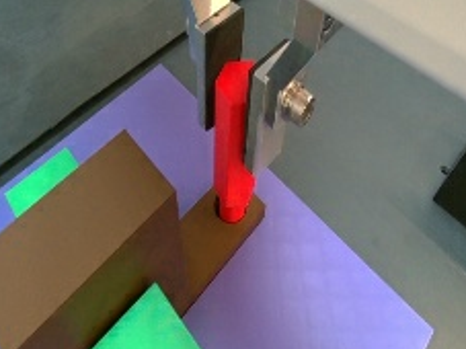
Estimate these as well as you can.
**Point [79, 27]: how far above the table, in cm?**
roughly 4.3 centimetres

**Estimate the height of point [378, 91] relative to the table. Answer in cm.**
roughly 0.0 centimetres

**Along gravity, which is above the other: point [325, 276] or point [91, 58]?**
point [325, 276]

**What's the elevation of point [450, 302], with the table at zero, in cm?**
roughly 0.0 centimetres

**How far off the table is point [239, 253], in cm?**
roughly 5.4 centimetres

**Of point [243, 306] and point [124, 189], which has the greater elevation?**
point [124, 189]

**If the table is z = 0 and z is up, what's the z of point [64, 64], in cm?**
roughly 3.1 centimetres

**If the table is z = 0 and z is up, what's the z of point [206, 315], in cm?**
roughly 5.4 centimetres

